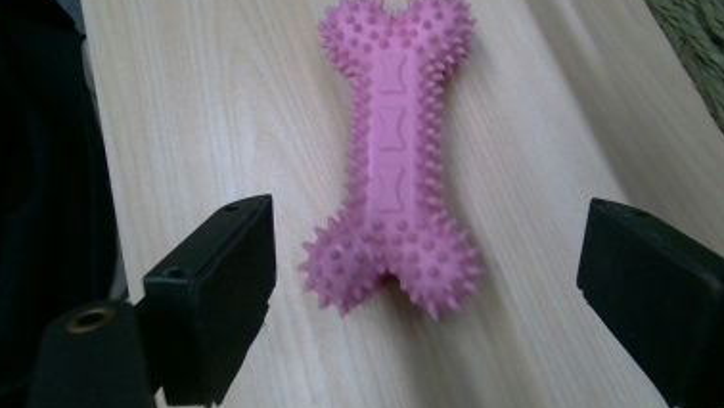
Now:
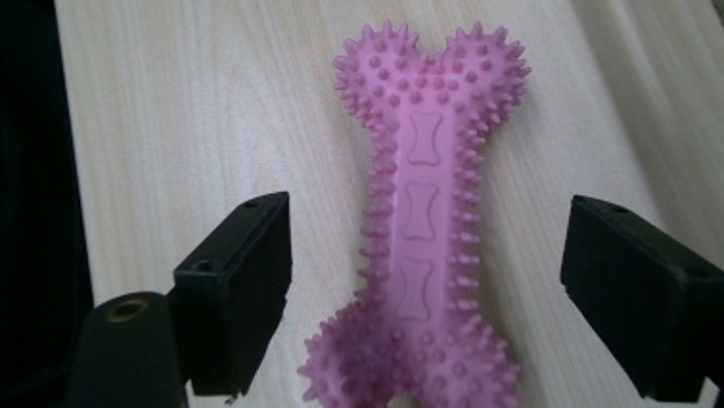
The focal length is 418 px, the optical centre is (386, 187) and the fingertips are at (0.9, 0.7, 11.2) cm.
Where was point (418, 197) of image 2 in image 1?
[389, 118]
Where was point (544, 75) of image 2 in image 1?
[492, 32]
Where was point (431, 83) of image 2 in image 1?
[396, 32]
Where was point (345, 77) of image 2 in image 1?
[327, 34]
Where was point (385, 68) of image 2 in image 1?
[359, 22]
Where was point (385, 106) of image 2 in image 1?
[360, 52]
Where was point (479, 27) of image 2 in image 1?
out of view
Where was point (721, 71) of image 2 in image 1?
[636, 22]
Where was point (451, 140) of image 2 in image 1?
[413, 74]
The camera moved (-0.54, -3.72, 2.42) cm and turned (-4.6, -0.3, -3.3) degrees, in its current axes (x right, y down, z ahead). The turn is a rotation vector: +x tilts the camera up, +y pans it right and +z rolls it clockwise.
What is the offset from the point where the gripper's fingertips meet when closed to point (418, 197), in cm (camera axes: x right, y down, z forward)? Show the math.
In image 1: (389, 118)
Lens distortion: small
Corrected for the turn = (389, 118) rotated by (4.6, 0.3, 3.3) degrees = (396, 83)
Disparity in y = 83 − 197 = -114 px
Pixels from centre = 83 − 187 = -104 px
Depth = (focal length × move down − pixels from centre × move ahead) ÷ disparity = (418 × (-3.72) − (-104) × 2.42) ÷ (-114) = (-1554.96 − (-251.68)) ÷ (-114) = -1303.28 ÷ (-114) = 11.4 cm
Right of the camera = (x − centre x) × depth ÷ focal length = (418 − 386) × 11.4 ÷ 418 = 0.9 cm
Down from the camera = (y − centre y) × depth ÷ focal length = (197 − 187) × 11.4 ÷ 418 = 0.3 cm
From the fingertips = (right, down, depth) − fingertips = (0.9, 0.3, 11.4) − (0.9, 0.7, 11.2) = (0.0, -0.4, 0.2) cm
Between the fingers? yes
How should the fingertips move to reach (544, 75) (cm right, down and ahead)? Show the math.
In image 1: (492, 32)
Lens distortion: small
Corrected for the turn = (492, 32) rotated by (4.6, 0.3, 3.3) degrees = (508, -1)
Disparity in y = -1 − 75 = -76 px
Pixels from centre = -1 − 187 = -188 px
Depth = (focal length × move down − pixels from centre × move ahead) ÷ disparity = (418 × (-3.72) − (-188) × 2.42) ÷ (-76) = (-1554.96 − (-454.96)) ÷ (-76) = -1100 ÷ (-76) = 14.5 cm
Right of the camera = (x − centre x) × depth ÷ focal length = (544 − 386) × 14.5 ÷ 418 = 5.5 cm
Down from the camera = (y − centre y) × depth ÷ focal length = (75 − 187) × 14.5 ÷ 418 = -3.9 cm
From the fingertips = (right, down, depth) − fingertips = (5.5, -3.9, 14.5) − (0.9, 0.7, 11.2) = (4.6, -4.6, 3.3) cm
Between the fingers? no
